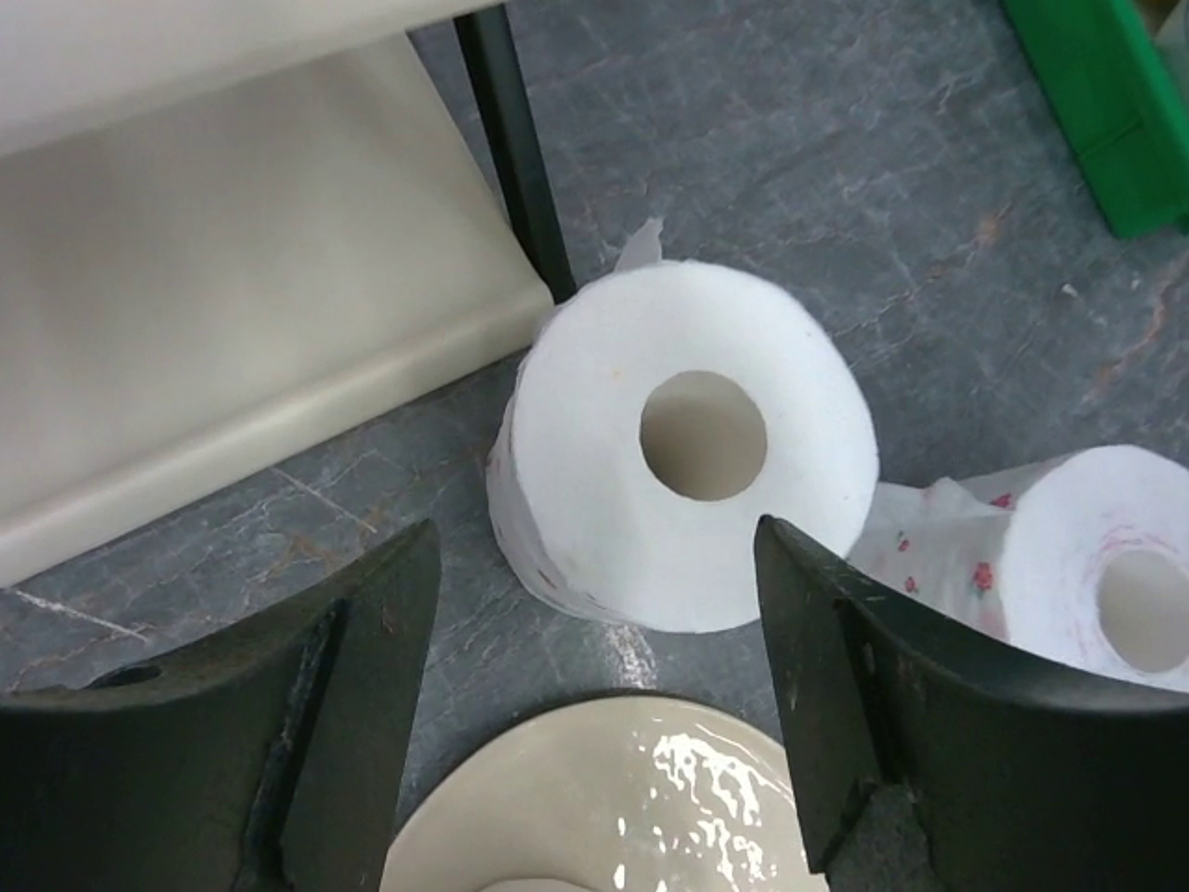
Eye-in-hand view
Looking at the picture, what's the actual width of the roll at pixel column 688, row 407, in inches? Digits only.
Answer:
4.3
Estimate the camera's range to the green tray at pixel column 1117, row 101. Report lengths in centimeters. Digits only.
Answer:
37.7
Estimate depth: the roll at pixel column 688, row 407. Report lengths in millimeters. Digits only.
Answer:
221
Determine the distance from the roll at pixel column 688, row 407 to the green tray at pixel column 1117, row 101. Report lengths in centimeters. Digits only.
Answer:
33.5
